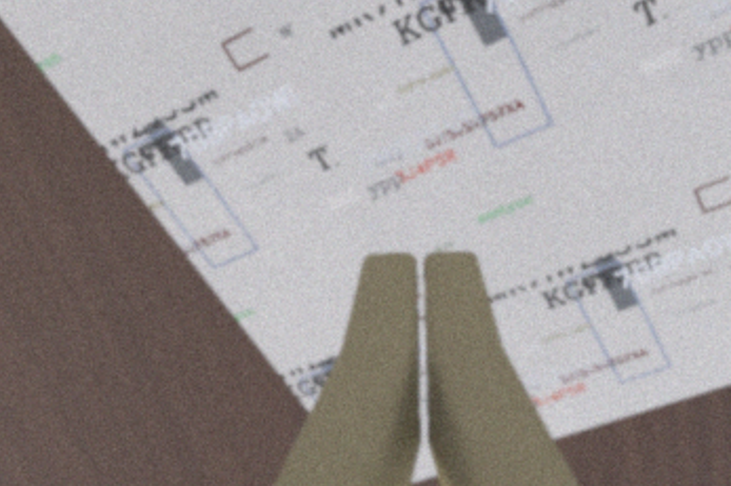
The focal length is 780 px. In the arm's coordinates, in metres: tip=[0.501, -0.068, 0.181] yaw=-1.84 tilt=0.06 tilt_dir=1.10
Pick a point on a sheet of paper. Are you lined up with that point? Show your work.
Sheet of paper: at (451, 55)
Spot straight below the gripper: (440, 70)
Offset right in the image: about 0.003 m
Offset up in the image: about 0.005 m
Image right, in the arm's axes = (cos(yaw), sin(yaw)) = (cos(-1.84), sin(-1.84)) = (-0.266, -0.964)
Image up, in the arm's axes = (-sin(yaw), cos(yaw)) = (0.964, -0.266)
Move = offset right * image right + offset up * image up = 0.003 * (-0.266, -0.964) + 0.005 * (0.964, -0.266) = (0.004, -0.004) m
New position = tip + move = (0.501, -0.068) + (0.004, -0.004) = (0.505, -0.072) m
Distance to move = sqrt(0.004^2 + (-0.004)^2) = 0.006 m
Lined up (within 0.02 m)? 0.006 < 0.02, so yes
